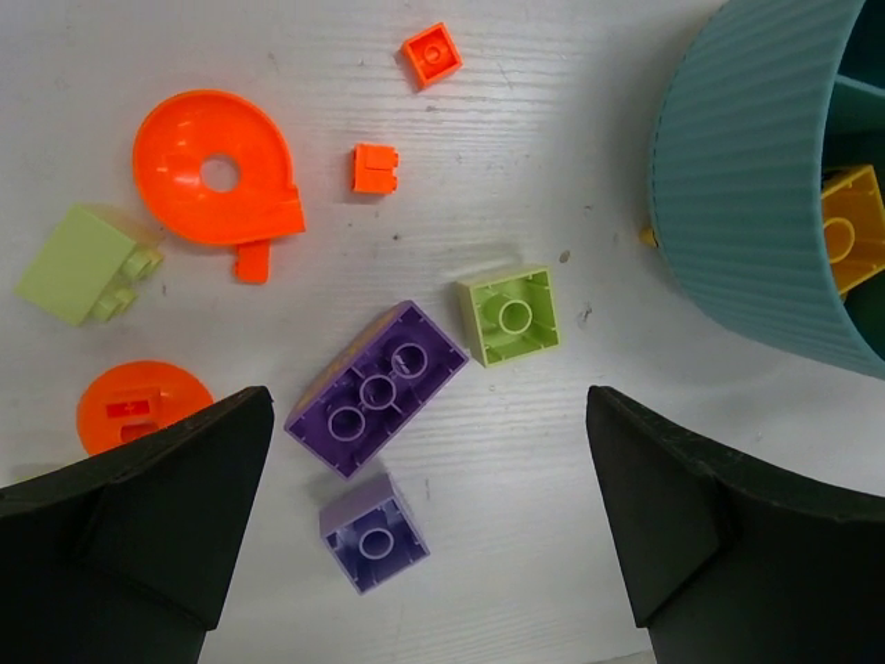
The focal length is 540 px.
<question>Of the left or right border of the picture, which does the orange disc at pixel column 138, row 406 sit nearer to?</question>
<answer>Left</answer>
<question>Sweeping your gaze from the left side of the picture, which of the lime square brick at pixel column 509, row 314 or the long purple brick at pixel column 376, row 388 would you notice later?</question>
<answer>The lime square brick</answer>
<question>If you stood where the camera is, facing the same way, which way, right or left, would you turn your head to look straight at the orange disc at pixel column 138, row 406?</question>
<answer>Left</answer>
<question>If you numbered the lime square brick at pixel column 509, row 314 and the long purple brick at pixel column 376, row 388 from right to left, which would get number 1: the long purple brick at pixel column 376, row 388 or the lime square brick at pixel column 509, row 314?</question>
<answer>The lime square brick</answer>
